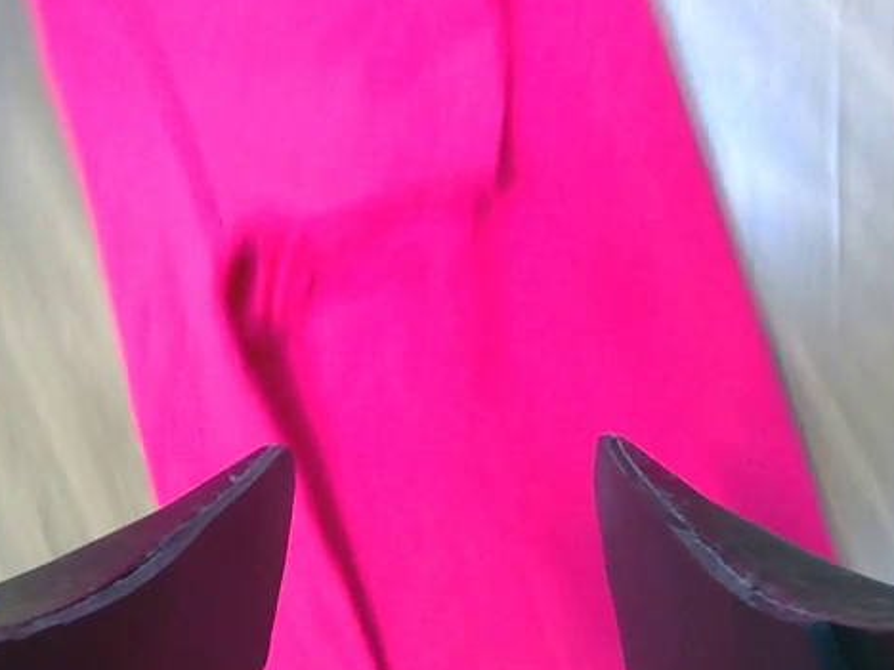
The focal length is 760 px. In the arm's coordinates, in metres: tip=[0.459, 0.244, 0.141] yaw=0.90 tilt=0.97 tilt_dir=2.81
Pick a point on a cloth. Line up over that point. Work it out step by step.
Cloth: pixel (415, 245)
Spot straight below the gripper: (592, 419)
Gap right in the image ≈ -0.063 m
Gap up in the image ≈ 0.060 m
Image right, in the arm's axes = (cos(yaw), sin(yaw)) = (cos(0.90), sin(0.90)) = (0.622, 0.783)
Image up, in the arm's axes = (-sin(yaw), cos(yaw)) = (-0.783, 0.622)
Move = gap right · image right + gap up · image up = -0.063 · (0.622, 0.783) + 0.060 · (-0.783, 0.622) = (-0.086, -0.012) m
Target = tip + move = (0.459, 0.244) + (-0.086, -0.012) = (0.373, 0.232) m
Length of the move = √((-0.086)² + (-0.012)²) = 0.087 m
Lined up before the move (within 0.02 m)? 0.087 ≥ 0.02, so no
